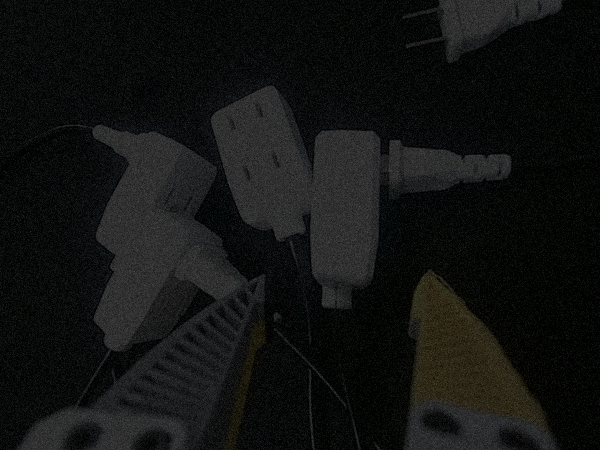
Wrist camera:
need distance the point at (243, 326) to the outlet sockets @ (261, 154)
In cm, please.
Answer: 7.5
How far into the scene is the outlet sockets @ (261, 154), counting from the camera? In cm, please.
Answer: 15.8
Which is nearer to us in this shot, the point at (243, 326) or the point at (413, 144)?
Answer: point at (243, 326)
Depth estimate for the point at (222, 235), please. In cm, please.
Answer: 17.7
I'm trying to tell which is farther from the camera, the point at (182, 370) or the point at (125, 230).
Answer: point at (125, 230)
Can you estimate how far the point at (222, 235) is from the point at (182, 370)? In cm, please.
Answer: 9.3
